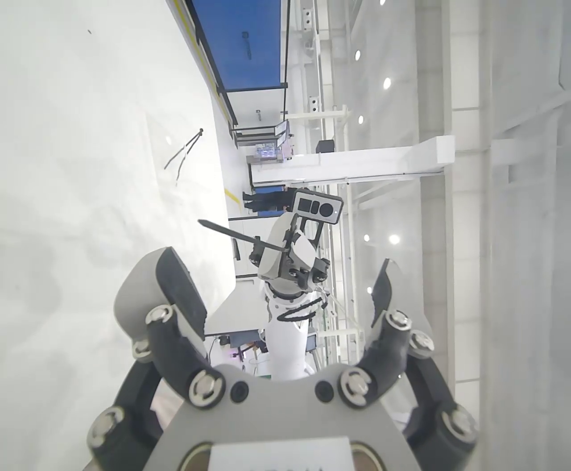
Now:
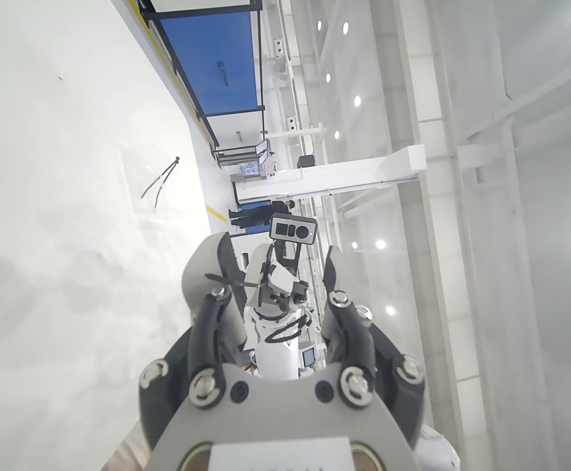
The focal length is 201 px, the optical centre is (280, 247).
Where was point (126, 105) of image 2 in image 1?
[152, 68]
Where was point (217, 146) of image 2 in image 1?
[235, 124]
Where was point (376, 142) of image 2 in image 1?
[402, 130]
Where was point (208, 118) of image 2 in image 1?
[229, 94]
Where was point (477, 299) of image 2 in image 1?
[489, 303]
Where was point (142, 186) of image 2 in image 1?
[165, 157]
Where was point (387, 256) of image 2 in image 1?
[400, 252]
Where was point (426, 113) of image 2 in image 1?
[462, 100]
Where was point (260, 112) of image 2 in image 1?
[282, 90]
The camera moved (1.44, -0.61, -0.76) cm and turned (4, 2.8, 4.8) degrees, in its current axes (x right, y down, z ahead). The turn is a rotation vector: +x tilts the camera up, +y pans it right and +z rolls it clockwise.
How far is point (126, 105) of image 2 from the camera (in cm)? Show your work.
Same point in image 1: (152, 68)
Lens distortion: small
Without the rotation = (152, 68) rotated by (-4, -2.8, -4.8) degrees = (132, 97)
Disparity in y = 97 - 105 = -8 px, too small to triangulate
Depth by eye ≈ 29.4 cm
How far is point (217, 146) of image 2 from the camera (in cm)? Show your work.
Same point in image 1: (235, 124)
Lens distortion: small
Without the rotation = (235, 124) rotated by (-4, -2.8, -4.8) degrees = (217, 145)
Disparity in y = 145 - 146 = -1 px, too small to triangulate
Depth by eye ≈ 360.7 cm
